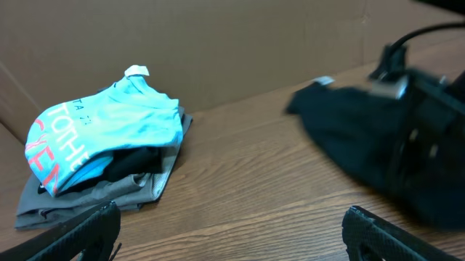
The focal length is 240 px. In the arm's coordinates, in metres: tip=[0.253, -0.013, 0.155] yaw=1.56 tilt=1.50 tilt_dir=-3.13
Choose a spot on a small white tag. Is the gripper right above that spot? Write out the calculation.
Small white tag: pixel (138, 69)
Going straight down, the gripper lands: below the image
Offset right in the image ≈ -0.192 m
Offset up in the image ≈ 0.388 m
Image right, in the arm's axes = (cos(yaw), sin(yaw)) = (cos(1.56), sin(1.56)) = (0.011, 1.000)
Image up, in the arm's axes = (-sin(yaw), cos(yaw)) = (-1.000, 0.011)
Move = offset right * image right + offset up * image up = -0.192 * (0.011, 1.000) + 0.388 * (-1.000, 0.011) = (-0.390, -0.188) m
Goal = tip + move = (0.253, -0.013) + (-0.390, -0.188) = (-0.137, -0.201) m
Distance to move = sqrt((-0.390)^2 + (-0.188)^2) = 0.433 m
Lined up (within 0.02 m)? 0.433 >= 0.02, so no
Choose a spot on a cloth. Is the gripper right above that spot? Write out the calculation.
Cloth: pixel (125, 118)
Going straight down, the gripper lands: below the image
Offset right in the image ≈ -0.197 m
Offset up in the image ≈ 0.278 m
Image right, in the arm's axes = (cos(yaw), sin(yaw)) = (cos(1.56), sin(1.56)) = (0.011, 1.000)
Image up, in the arm's axes = (-sin(yaw), cos(yaw)) = (-1.000, 0.011)
Move = offset right * image right + offset up * image up = -0.197 * (0.011, 1.000) + 0.278 * (-1.000, 0.011) = (-0.280, -0.194) m
Goal = tip + move = (0.253, -0.013) + (-0.280, -0.194) = (-0.027, -0.207) m
Distance to move = sqrt((-0.280)^2 + (-0.194)^2) = 0.341 m
Lined up (within 0.02 m)? 0.341 >= 0.02, so no
